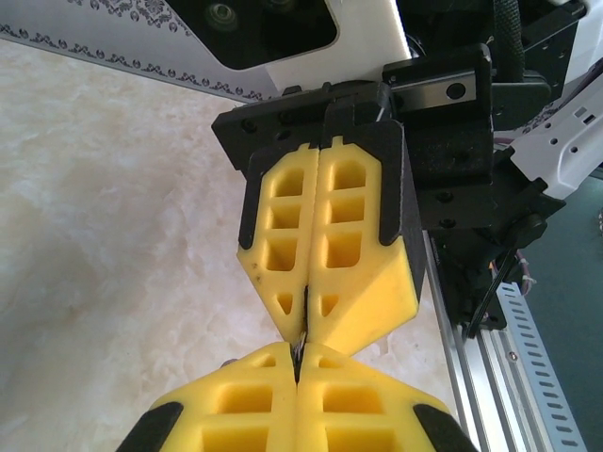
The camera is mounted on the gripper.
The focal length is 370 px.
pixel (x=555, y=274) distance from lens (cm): 51.0
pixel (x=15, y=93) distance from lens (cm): 45.9
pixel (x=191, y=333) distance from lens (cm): 32.8
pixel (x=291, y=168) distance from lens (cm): 11.8
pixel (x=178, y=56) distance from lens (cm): 61.6
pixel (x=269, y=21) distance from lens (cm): 10.5
